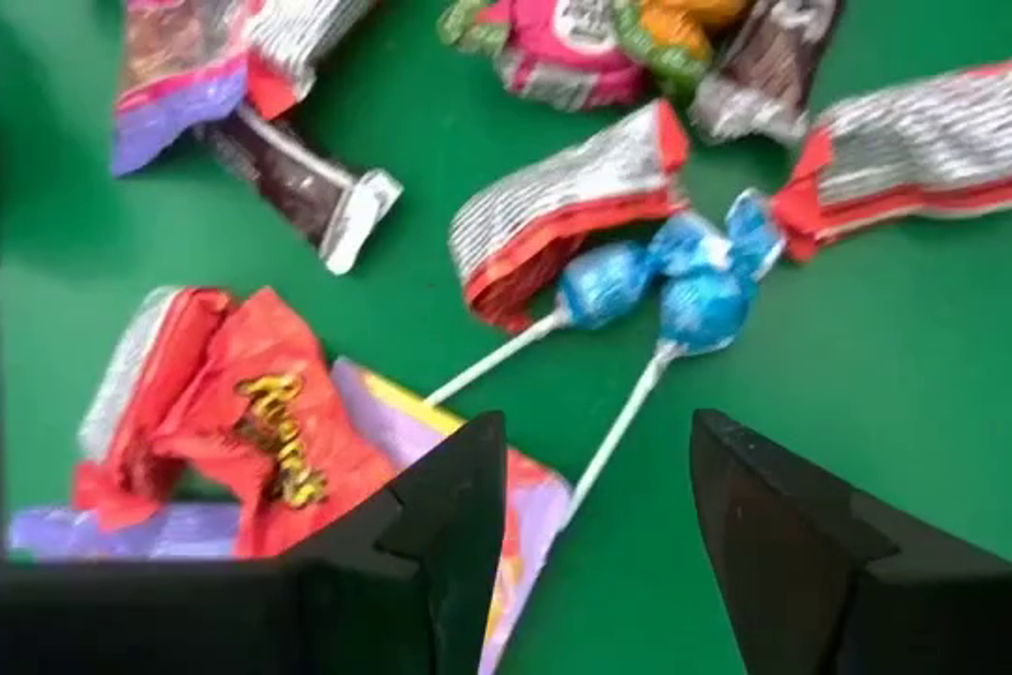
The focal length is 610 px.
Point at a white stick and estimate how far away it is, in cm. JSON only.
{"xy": [553, 321], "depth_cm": 16.0}
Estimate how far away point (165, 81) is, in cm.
18.1
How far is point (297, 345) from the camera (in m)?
0.174
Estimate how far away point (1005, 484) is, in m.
0.142
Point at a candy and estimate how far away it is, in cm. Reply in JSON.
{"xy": [754, 92], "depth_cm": 15.2}
